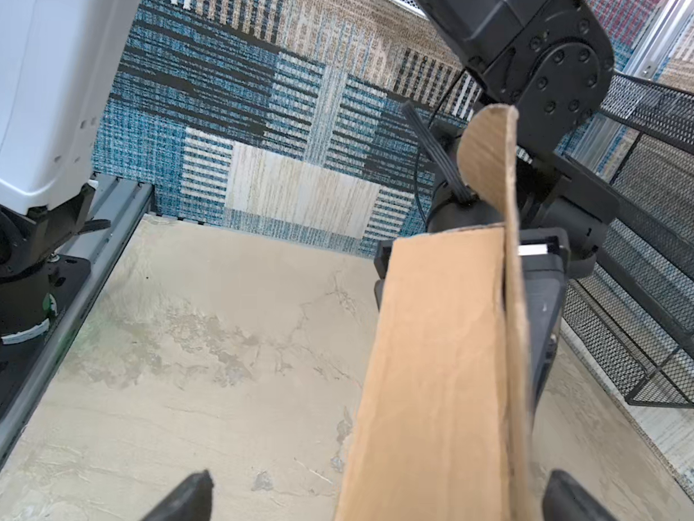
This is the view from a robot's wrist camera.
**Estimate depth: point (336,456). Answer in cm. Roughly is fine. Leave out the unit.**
35

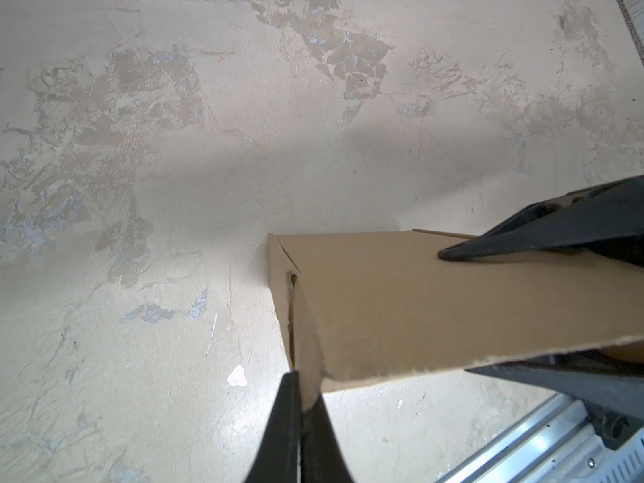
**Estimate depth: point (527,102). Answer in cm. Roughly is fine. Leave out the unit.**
39

